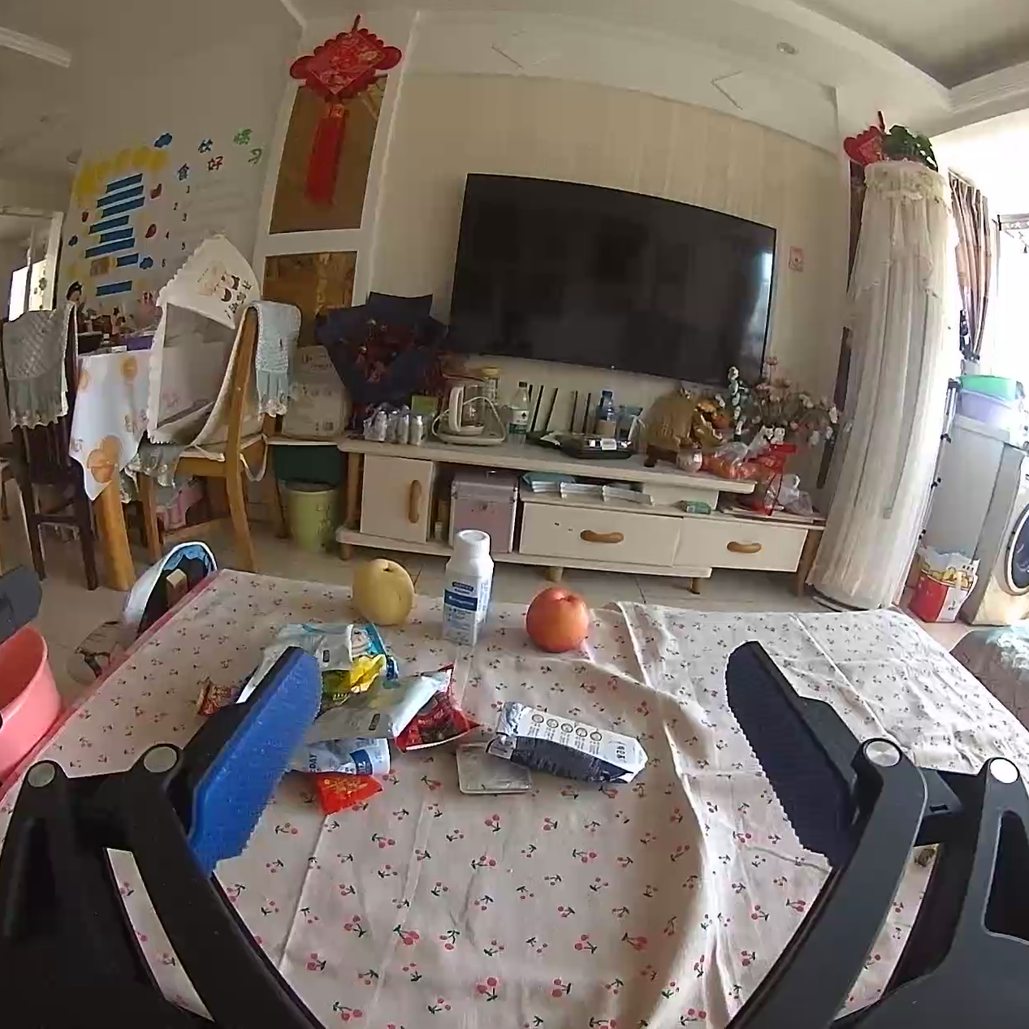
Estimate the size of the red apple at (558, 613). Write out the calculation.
True size ≈ 8.0 cm
Endpoints: (549, 651), (565, 588)
Size in pixels = √((565 − 549)² + (651 − 588)²) = 65 px
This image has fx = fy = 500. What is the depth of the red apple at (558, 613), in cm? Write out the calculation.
Depth = focal length × true size / size in pixels = 500 × 8.0 / 65 = 61.5 cm
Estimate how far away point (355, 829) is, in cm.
31.7
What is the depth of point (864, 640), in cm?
65.4
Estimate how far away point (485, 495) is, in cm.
162.7
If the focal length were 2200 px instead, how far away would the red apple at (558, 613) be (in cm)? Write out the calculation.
Depth = focal length × true size / size in pixels = 2200 × 8.0 / 65 = 270.8 cm
